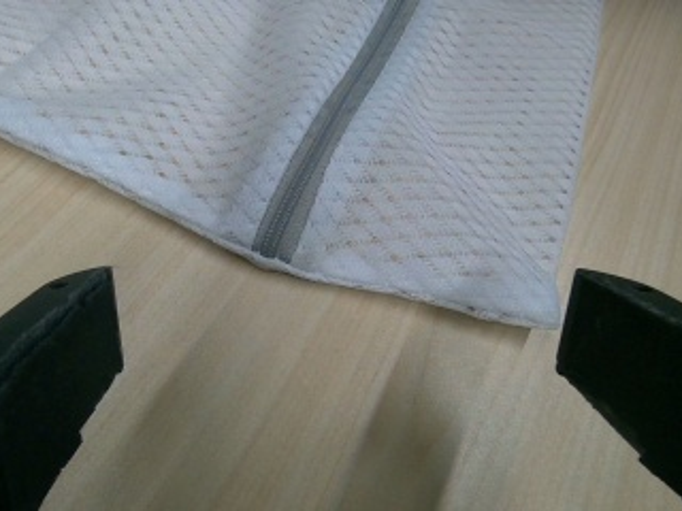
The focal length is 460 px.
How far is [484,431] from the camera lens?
12.3 centimetres

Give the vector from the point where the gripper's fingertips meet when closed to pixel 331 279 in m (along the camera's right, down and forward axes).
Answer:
(-0.002, 0.000, 0.020)

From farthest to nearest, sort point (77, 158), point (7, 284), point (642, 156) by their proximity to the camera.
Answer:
point (642, 156) → point (77, 158) → point (7, 284)

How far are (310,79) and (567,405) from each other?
0.439ft

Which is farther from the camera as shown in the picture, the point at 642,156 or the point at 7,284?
the point at 642,156

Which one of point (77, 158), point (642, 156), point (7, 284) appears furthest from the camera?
point (642, 156)

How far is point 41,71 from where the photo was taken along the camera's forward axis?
0.147 m

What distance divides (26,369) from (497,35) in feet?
0.690

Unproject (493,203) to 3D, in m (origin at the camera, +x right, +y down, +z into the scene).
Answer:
(0.050, -0.017, 0.158)

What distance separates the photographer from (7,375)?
5.2 cm

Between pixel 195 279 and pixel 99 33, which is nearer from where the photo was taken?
pixel 195 279

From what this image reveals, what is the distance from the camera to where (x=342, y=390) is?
120 mm

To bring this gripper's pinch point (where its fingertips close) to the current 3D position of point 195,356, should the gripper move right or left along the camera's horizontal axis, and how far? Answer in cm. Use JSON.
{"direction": "left", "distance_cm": 3.7}

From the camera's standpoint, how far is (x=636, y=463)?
0.414 feet

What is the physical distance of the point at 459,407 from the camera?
12.4cm

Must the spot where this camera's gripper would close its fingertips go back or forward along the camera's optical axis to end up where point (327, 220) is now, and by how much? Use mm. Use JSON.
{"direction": "forward", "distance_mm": 29}

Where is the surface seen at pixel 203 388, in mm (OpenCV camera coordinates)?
(-35, 34, 114)

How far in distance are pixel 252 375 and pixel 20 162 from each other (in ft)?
0.318

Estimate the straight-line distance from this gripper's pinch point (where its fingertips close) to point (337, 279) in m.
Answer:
0.021

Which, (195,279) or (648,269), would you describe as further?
(648,269)

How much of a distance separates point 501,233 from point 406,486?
3.26 inches

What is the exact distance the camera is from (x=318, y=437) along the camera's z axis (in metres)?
0.114

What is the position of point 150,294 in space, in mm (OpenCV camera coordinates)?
(-52, 11, 122)

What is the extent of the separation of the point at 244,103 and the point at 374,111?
0.152ft

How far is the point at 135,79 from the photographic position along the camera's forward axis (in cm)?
15.5

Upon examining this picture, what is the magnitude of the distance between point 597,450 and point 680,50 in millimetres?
188

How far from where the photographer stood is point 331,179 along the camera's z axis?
0.150m
